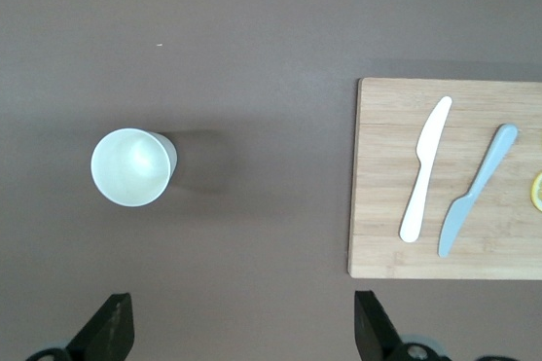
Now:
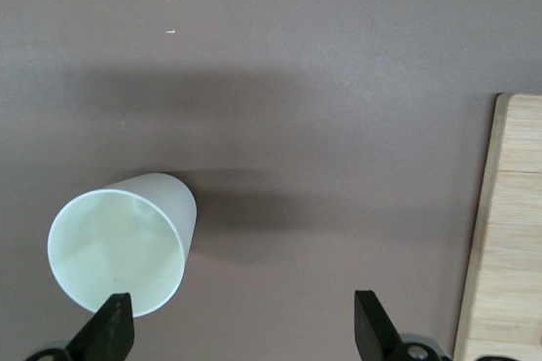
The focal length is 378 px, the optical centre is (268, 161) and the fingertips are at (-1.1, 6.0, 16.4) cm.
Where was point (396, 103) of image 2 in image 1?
[299, 85]
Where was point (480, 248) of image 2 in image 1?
[355, 174]
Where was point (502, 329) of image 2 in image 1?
[373, 227]
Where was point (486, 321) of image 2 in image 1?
[363, 222]
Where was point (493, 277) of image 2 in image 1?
[364, 192]
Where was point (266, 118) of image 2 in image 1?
[220, 96]
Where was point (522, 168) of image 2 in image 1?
[374, 122]
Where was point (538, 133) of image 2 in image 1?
[381, 100]
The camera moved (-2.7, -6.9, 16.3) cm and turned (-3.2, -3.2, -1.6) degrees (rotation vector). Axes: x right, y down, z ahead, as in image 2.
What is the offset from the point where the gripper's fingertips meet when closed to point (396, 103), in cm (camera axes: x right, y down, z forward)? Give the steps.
Match in image 1: (299, 85)
Lens distortion: small
Corrected for the turn = (299, 85) rotated by (3.2, 3.2, 1.6) degrees = (323, 63)
Shift in x = 323 - 396 = -73 px
Pixels from centre = 323 - 268 = 55 px
Depth = (focal length * move right - pixels from centre * move ahead) / shift = (378 * (-2.7) - 55 * 16.3) / (-73) = (-1020.6 - 896.5) / (-73) = -1917.1 / (-73) = 26.3 cm
Right of the camera = (x - centre x) * depth / focal length = (396 - 268) * 26.3 / 378 = 8.9 cm
Down from the camera = (y - centre y) * depth / focal length = (103 - 161) * 26.3 / 378 = -4.0 cm
From the fingertips = (right, down, depth) - fingertips = (8.9, -4.0, 26.3) - (-1.1, 6.0, 16.4) = (10.0, -10.0, 9.9) cm
Between the fingers? no
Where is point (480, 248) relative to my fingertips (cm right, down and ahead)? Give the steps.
Match in image 1: (355, 174)
Lens distortion: small
Corrected for the turn = (355, 174) rotated by (3.2, 3.2, 1.6) degrees = (377, 156)
Shift in x = 377 - 480 = -103 px
Pixels from centre = 377 - 268 = 109 px
Depth = (focal length * move right - pixels from centre * move ahead) / shift = (378 * (-2.7) - 109 * 16.3) / (-103) = (-1020.6 - 1776.7) / (-103) = -2797.3 / (-103) = 27.2 cm
Right of the camera: about 15.4 cm
Down from the camera: about 6.4 cm
From the fingertips = (right, down, depth) - fingertips = (15.4, 6.4, 27.2) - (-1.1, 6.0, 16.4) = (16.5, 0.4, 10.8) cm
Between the fingers? no
